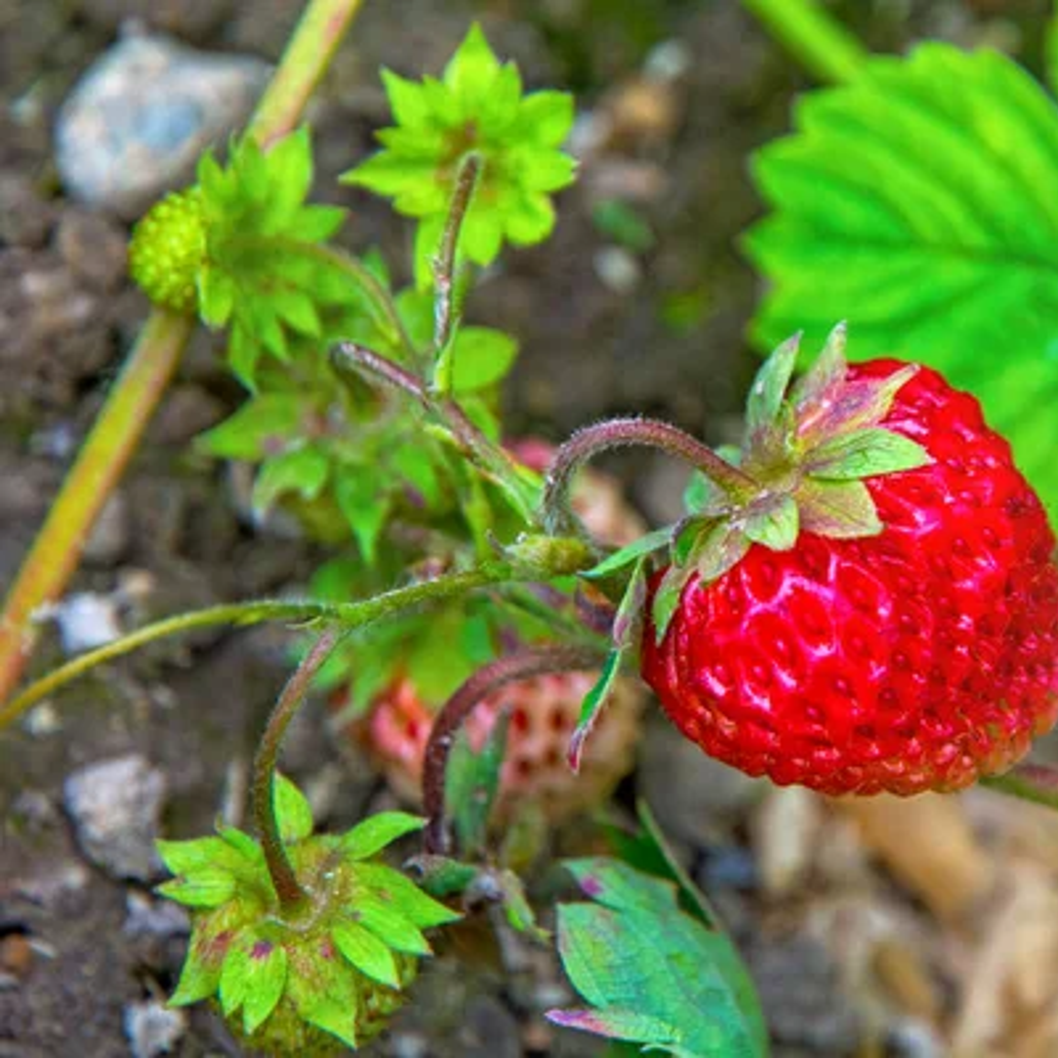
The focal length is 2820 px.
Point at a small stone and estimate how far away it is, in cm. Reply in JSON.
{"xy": [149, 120], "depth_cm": 20.8}
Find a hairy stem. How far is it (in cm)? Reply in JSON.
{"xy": [268, 768], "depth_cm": 16.0}
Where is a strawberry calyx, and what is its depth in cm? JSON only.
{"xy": [744, 488], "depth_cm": 16.1}
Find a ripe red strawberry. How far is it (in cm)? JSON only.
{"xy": [866, 593], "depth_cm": 16.1}
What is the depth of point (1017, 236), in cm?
21.0
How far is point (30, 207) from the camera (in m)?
0.205
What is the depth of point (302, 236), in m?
0.186
